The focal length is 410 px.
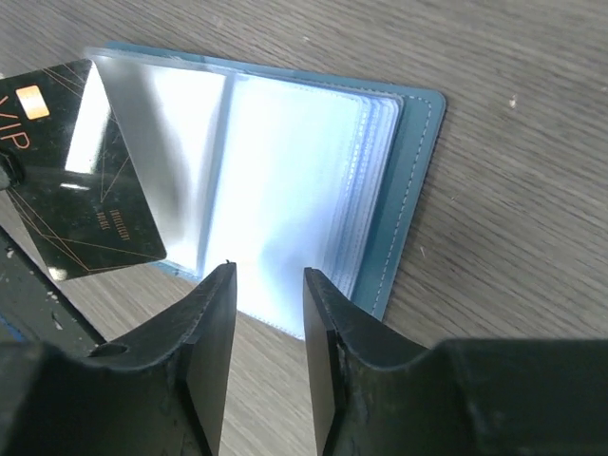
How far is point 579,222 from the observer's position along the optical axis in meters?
0.13

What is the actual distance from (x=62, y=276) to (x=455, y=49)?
0.17m

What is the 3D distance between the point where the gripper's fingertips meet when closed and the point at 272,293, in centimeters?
2.3

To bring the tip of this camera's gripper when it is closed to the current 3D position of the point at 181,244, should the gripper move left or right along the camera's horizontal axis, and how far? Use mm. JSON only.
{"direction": "left", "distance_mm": 43}

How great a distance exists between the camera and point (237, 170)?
0.17 metres

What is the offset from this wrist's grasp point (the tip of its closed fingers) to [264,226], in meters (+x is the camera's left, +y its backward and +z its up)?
(0.002, -0.019, 0.018)

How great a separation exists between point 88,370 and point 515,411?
3.7 centimetres

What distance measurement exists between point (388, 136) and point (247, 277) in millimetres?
81

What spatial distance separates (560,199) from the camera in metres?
0.13

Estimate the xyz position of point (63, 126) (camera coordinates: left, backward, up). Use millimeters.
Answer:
(91, -147, 38)

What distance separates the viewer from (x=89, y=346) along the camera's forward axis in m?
0.26

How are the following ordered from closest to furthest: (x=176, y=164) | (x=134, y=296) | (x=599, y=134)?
(x=599, y=134) → (x=176, y=164) → (x=134, y=296)

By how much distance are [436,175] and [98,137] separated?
0.410 ft

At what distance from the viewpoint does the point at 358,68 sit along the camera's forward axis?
0.498 feet

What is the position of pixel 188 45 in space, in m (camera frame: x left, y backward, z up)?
(0.053, -0.185, 0.084)

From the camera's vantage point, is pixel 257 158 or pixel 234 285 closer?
pixel 234 285

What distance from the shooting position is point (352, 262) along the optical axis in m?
0.15

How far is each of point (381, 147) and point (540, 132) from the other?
0.05 m

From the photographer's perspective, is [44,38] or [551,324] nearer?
[551,324]

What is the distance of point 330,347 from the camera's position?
7.8 centimetres

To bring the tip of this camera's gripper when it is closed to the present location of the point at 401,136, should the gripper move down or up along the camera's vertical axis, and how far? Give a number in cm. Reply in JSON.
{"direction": "up", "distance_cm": 4.9}

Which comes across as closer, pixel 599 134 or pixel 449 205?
pixel 599 134

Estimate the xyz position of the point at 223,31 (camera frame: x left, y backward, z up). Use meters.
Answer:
(0.035, -0.176, 0.085)

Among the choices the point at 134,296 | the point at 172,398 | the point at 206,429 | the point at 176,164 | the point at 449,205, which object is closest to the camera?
the point at 172,398

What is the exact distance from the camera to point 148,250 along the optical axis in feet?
0.56

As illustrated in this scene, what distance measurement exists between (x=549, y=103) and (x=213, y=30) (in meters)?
0.13

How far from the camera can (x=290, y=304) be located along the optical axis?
166 millimetres
